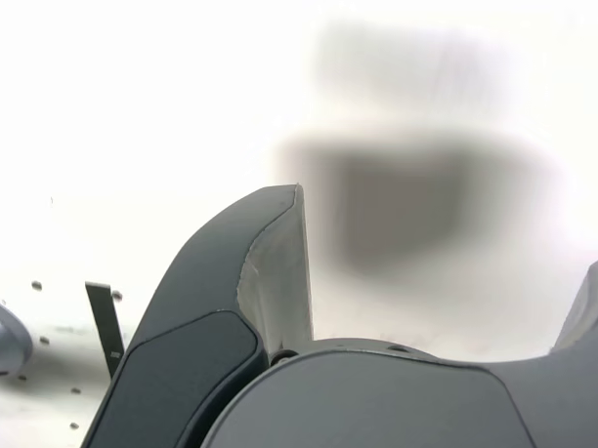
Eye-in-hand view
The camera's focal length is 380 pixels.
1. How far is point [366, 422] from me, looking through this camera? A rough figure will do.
Maybe 5cm.
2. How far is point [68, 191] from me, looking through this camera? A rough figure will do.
Maybe 25cm.
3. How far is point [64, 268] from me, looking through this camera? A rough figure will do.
Maybe 28cm.
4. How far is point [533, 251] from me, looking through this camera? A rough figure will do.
Maybe 24cm.
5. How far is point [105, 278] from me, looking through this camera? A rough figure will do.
Maybe 29cm.
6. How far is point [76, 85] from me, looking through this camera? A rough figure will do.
Maybe 21cm.
